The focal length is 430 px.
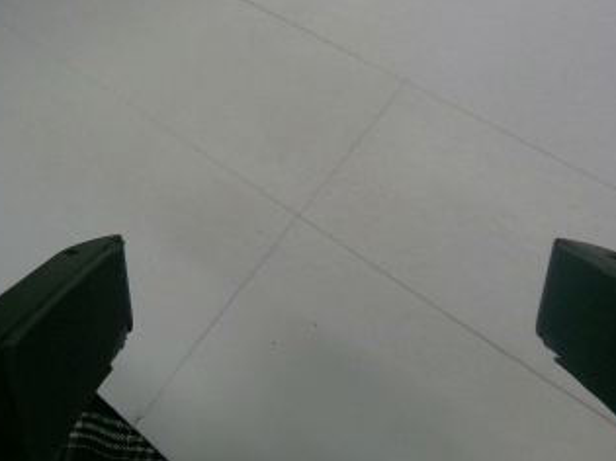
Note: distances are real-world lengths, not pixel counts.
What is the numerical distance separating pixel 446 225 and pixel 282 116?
0.315 ft

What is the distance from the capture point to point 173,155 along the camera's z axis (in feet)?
0.683

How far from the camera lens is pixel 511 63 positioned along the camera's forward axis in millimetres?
223

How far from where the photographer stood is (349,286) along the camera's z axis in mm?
183

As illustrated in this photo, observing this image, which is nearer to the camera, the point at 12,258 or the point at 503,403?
the point at 503,403

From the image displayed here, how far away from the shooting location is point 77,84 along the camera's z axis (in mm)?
226

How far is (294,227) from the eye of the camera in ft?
0.632

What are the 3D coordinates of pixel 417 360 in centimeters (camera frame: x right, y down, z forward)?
(4.3, 5.2, 17.1)

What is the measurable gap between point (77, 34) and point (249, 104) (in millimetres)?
116

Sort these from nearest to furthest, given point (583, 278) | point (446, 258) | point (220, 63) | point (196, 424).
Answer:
point (583, 278), point (196, 424), point (446, 258), point (220, 63)

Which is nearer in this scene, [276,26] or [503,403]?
[503,403]

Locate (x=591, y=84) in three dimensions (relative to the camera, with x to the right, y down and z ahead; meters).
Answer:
(0.142, -0.073, 0.217)

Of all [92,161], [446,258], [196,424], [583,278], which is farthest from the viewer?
[92,161]

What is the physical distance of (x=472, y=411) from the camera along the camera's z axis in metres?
0.164

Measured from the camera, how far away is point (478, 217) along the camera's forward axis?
0.632 ft

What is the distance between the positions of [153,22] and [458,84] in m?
0.173

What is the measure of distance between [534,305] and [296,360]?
0.330ft

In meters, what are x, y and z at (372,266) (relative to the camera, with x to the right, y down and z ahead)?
(0.028, 0.016, 0.185)

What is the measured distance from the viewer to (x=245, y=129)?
21.2cm

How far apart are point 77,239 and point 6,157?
6.5cm

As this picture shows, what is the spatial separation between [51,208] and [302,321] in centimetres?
13.2

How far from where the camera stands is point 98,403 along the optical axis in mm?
166
